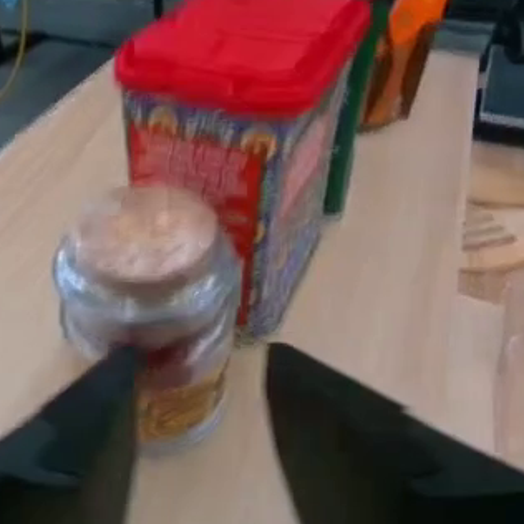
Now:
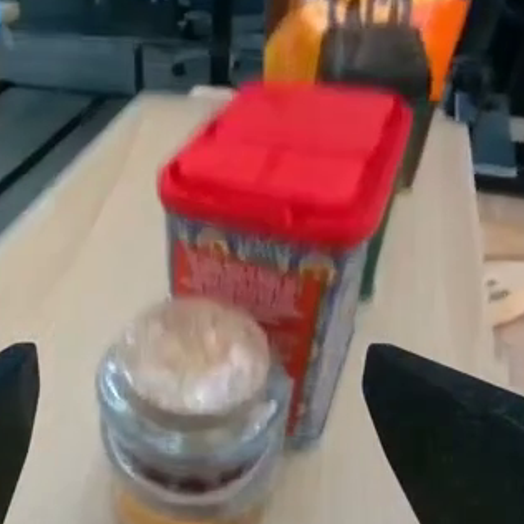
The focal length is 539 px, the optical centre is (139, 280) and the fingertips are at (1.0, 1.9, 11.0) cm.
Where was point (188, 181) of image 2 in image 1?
[139, 61]
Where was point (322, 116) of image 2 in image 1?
[277, 8]
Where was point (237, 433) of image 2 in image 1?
[182, 304]
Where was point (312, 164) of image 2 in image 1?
[258, 44]
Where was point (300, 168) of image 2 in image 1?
[246, 47]
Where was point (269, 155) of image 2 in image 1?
[218, 37]
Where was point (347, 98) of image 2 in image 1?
out of view
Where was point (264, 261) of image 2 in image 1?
[209, 136]
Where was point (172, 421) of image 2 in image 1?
[119, 288]
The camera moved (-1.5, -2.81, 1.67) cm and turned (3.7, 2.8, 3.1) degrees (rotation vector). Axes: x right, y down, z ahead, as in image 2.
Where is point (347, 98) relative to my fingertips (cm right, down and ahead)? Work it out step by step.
Same point in image 1: out of view, so can't triangulate
Estimated depth: about 14.5 cm
Right of the camera = (x - centre x) * depth / focal length = (347 - 139) * 14.5 / 539 = 5.6 cm
Down from the camera = (y - centre y) * depth / focal length = (98 - 280) * 14.5 / 539 = -4.9 cm
Offset = (right, down, depth) - fingertips = (5.6, -4.9, 14.5) - (1.0, 1.9, 11.0) = (4.6, -6.8, 3.5) cm
Is that point where the fingertips would close? no
